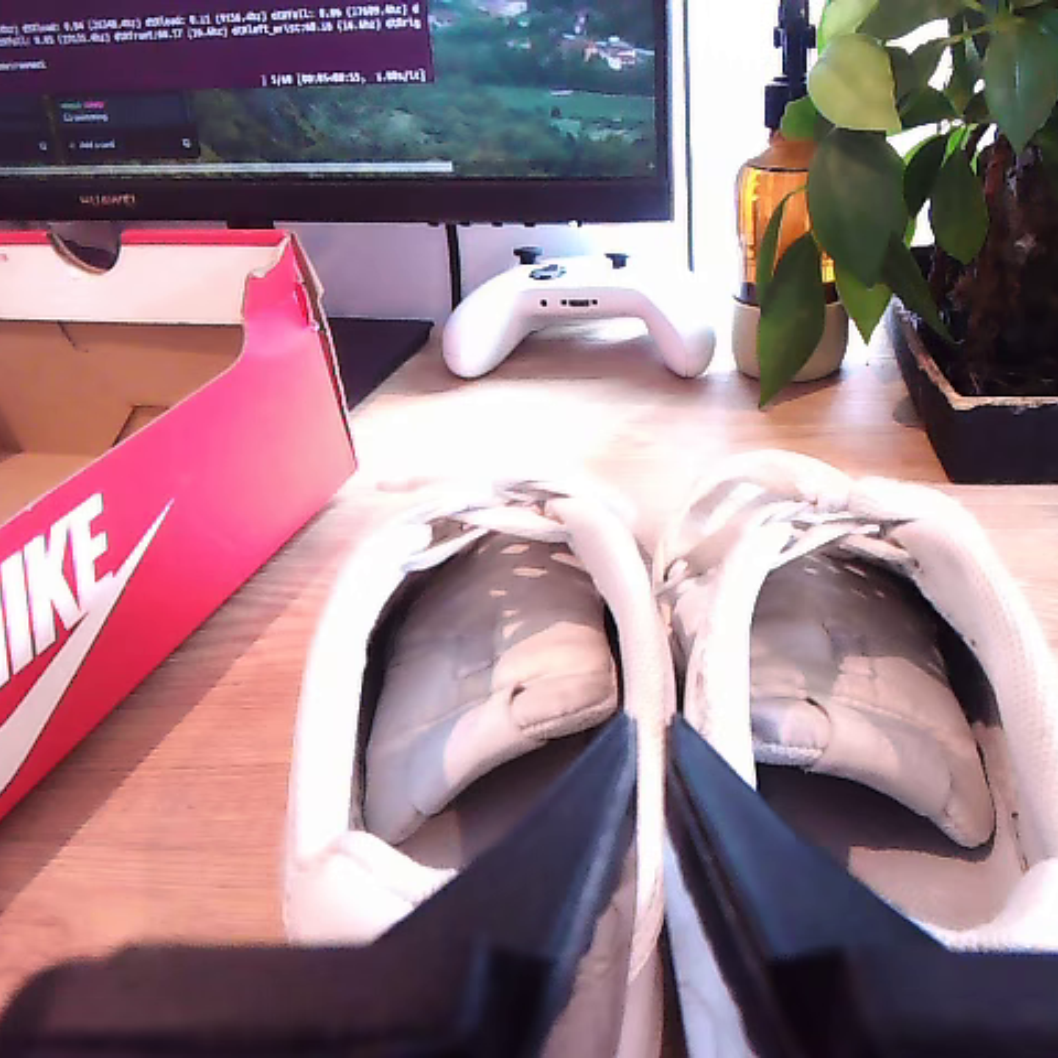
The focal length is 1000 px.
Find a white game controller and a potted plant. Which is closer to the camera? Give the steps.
White game controller: at (538, 296), depth ≈ 57.3 cm
Potted plant: at (1048, 362), depth ≈ 48.4 cm
Comparison: 48.4 < 57.3
Closer to the camera: potted plant
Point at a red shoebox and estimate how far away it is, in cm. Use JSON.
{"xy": [49, 457], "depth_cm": 50.7}
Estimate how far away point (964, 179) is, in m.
0.427
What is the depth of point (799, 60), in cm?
49.0
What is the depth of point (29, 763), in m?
0.303
